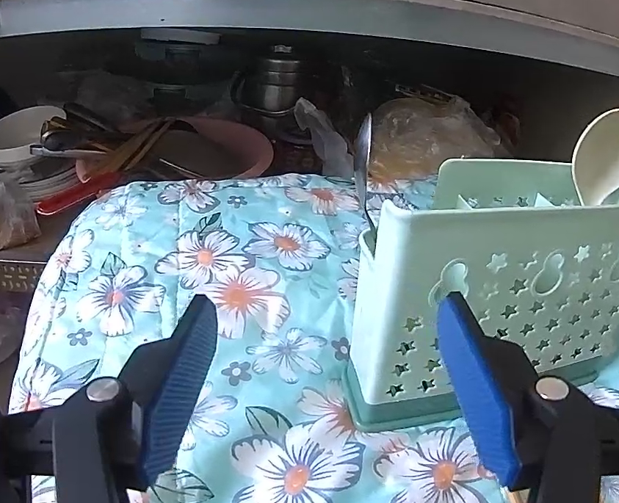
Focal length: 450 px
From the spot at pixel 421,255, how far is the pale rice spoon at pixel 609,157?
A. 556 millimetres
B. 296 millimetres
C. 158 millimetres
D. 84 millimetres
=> C. 158 millimetres
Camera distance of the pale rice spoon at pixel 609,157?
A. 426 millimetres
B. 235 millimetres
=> B. 235 millimetres
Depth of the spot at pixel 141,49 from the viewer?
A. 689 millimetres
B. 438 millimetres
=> A. 689 millimetres
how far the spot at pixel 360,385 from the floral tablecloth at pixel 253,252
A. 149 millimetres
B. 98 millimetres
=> A. 149 millimetres
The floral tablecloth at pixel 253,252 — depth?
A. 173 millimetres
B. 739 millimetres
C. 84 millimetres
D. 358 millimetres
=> D. 358 millimetres
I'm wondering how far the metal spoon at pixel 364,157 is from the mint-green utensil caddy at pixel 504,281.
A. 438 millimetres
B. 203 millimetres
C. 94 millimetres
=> A. 438 millimetres
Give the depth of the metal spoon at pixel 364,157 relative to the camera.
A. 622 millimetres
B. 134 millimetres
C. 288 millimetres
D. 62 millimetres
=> A. 622 millimetres
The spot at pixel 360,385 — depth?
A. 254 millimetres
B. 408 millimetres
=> A. 254 millimetres
